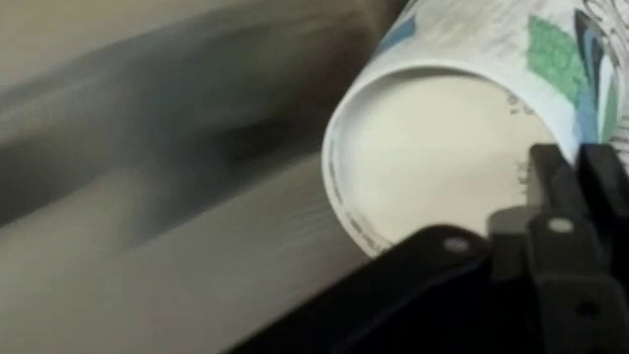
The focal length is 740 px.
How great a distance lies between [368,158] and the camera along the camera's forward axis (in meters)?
0.183

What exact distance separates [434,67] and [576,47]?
0.134ft

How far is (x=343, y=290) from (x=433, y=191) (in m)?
0.075

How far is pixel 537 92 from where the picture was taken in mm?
159

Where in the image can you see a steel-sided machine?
[33,47]

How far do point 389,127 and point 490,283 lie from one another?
6.5 centimetres

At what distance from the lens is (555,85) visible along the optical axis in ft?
0.536

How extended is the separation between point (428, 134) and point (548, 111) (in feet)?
0.097

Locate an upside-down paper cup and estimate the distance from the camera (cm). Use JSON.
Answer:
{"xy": [489, 36], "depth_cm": 16.9}

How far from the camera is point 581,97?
168 millimetres

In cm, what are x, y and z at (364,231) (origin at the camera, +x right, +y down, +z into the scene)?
(1.3, 1.4, 19.3)

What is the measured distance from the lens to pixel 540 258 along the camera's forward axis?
11.4 cm

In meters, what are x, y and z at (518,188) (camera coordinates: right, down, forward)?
(0.048, 0.003, 0.170)

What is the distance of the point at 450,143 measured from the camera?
17.3cm

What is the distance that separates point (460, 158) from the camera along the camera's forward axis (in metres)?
0.173

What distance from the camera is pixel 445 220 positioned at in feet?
0.597
